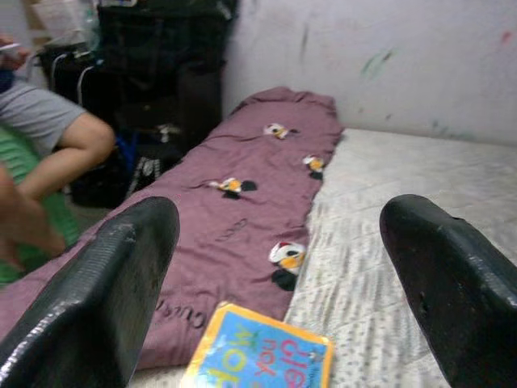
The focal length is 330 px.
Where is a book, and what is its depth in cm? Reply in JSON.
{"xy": [263, 360], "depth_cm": 46.2}
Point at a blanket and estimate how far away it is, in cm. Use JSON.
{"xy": [243, 185], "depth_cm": 92.7}
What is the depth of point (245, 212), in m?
0.806
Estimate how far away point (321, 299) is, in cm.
59.2
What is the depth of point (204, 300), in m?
0.528
